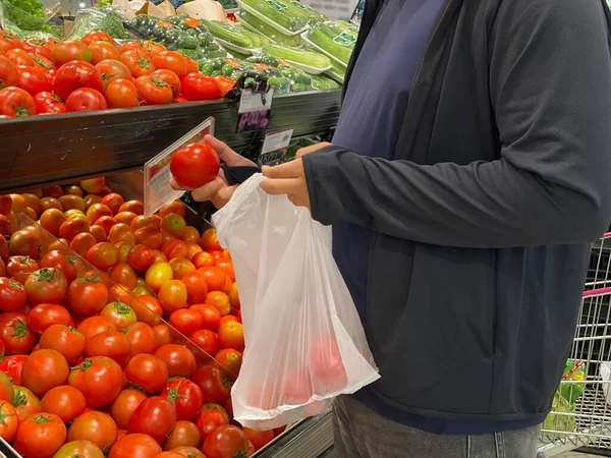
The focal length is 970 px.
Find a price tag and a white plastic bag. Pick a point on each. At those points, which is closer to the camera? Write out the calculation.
Price tag: pixel (163, 172), depth ≈ 152.8 cm
White plastic bag: pixel (290, 311), depth ≈ 130.8 cm
Depths: 130.8 < 152.8
Closer to the camera: white plastic bag
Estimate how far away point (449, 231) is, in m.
1.17
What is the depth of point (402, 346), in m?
1.25
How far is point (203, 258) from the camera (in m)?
1.92
